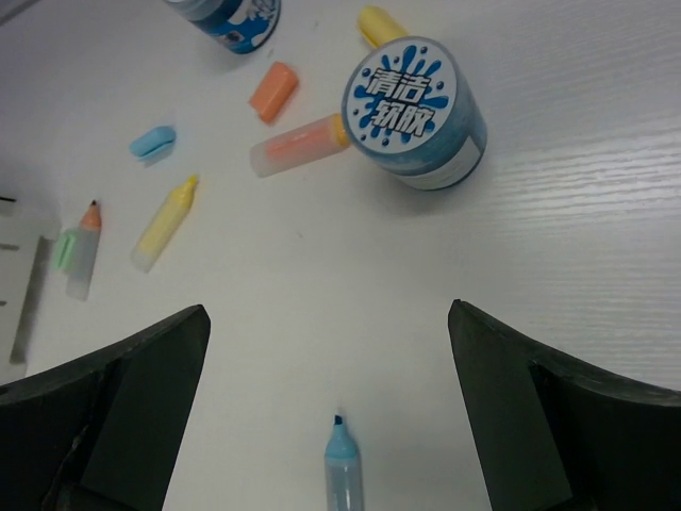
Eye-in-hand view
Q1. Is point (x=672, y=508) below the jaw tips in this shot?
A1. yes

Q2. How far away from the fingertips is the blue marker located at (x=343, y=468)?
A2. roughly 164mm

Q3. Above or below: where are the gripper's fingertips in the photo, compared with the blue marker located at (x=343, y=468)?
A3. above

